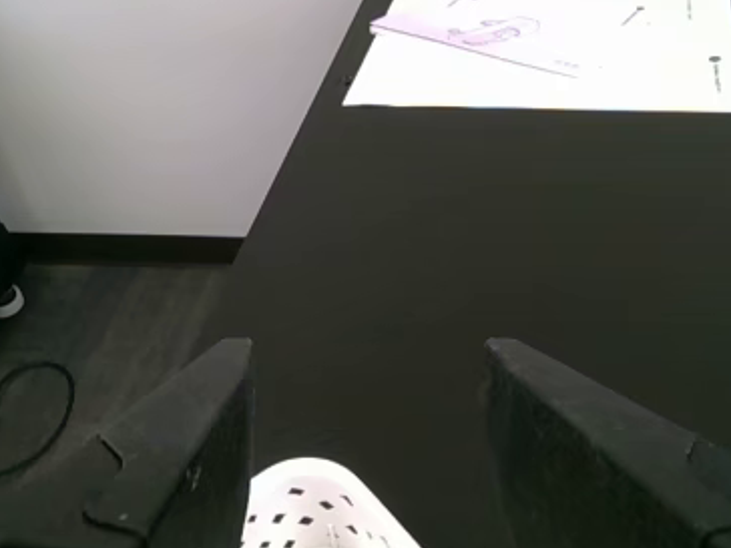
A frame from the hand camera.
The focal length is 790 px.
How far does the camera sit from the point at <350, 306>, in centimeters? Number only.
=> 44.2
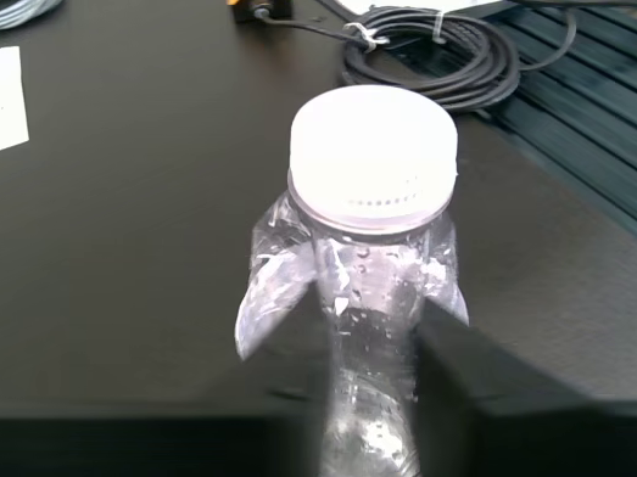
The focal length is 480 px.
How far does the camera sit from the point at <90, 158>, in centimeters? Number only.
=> 38.5
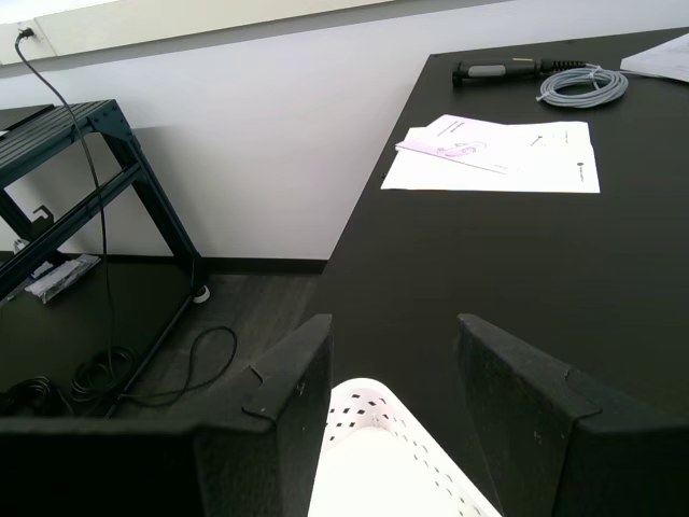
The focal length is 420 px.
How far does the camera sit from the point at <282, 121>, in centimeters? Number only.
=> 130.9
